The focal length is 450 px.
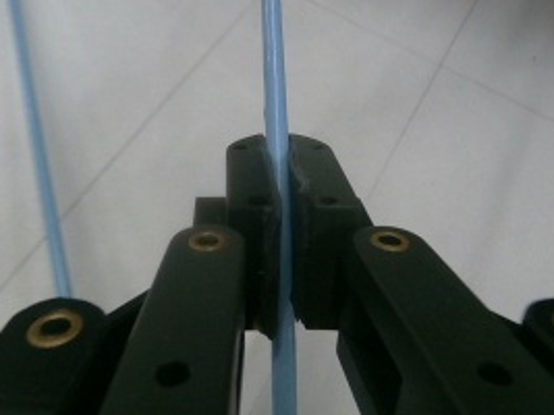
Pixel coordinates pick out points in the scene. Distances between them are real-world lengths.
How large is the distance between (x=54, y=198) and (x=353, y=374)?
0.429 ft

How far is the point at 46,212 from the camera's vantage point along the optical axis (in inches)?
6.27

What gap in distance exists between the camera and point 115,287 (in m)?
0.151

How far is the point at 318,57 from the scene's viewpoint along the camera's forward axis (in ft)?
0.688

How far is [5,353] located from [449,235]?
15.9 centimetres

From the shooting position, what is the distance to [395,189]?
18.4 centimetres

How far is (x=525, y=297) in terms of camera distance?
17.1 cm

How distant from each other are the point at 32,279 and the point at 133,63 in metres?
0.102

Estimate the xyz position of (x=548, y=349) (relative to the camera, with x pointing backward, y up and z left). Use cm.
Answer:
(-6.2, -1.9, -3.6)

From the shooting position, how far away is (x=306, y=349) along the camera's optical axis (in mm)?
151

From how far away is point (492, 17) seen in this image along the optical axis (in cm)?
23.6

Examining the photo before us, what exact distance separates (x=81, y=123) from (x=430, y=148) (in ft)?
0.476

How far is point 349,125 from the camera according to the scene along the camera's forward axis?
19.5 centimetres

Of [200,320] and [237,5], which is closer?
[200,320]

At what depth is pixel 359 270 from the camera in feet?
0.251

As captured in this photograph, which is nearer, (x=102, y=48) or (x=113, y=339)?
(x=113, y=339)

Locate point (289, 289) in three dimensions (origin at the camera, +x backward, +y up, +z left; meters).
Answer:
(-0.098, -0.018, -0.003)

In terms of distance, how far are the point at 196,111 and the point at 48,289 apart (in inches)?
3.58

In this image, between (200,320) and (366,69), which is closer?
(200,320)

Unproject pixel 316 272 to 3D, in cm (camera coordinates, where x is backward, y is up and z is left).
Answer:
(-8.9, -1.3, -0.8)

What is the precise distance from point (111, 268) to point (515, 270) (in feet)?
0.489

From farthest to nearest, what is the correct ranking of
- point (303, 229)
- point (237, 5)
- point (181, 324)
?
point (237, 5) > point (303, 229) > point (181, 324)

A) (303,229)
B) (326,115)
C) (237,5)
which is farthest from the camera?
(237,5)
